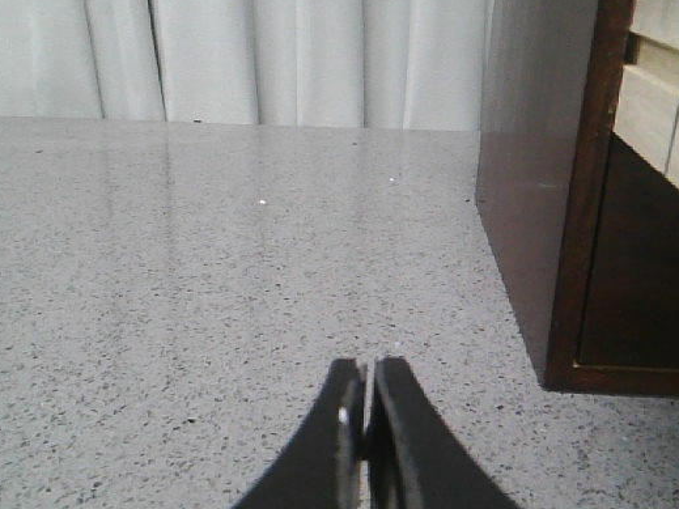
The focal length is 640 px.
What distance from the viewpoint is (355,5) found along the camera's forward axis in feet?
2.232

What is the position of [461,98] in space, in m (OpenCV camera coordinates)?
(0.137, -0.175, 0.714)

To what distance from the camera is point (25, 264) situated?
39.6cm

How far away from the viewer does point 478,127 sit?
2.378 ft

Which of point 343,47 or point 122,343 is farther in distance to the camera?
point 343,47

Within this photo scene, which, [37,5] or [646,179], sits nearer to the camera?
[646,179]

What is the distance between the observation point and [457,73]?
70.2cm

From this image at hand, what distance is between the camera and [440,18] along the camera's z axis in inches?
26.69

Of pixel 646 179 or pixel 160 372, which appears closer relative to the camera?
pixel 646 179

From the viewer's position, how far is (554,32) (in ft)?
0.893

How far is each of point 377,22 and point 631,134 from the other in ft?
1.742

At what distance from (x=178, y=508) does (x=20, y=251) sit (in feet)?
0.832

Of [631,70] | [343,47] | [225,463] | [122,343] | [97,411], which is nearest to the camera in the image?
[631,70]

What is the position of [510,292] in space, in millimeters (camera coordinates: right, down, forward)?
(93, 21, 347)

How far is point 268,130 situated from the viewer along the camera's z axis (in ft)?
2.334

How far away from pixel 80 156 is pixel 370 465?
56.8cm

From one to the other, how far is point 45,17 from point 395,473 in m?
0.759

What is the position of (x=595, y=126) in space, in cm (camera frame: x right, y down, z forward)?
(9.4, -4.7, 23.1)

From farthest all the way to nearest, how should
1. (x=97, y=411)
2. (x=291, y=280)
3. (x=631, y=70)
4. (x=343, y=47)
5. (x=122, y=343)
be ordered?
1. (x=343, y=47)
2. (x=291, y=280)
3. (x=122, y=343)
4. (x=97, y=411)
5. (x=631, y=70)

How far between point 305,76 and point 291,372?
486mm

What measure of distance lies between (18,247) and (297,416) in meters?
0.251

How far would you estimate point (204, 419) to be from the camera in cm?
26.5

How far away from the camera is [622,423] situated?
0.261 m
